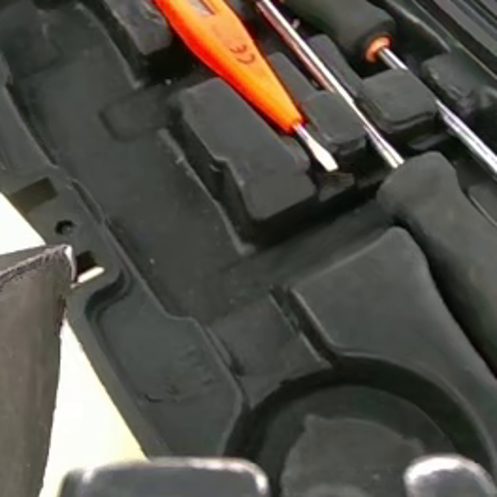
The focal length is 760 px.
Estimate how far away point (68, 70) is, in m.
0.255
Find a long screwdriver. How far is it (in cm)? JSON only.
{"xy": [194, 8], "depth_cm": 23.9}
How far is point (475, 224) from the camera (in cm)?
19.2
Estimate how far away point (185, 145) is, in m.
0.227
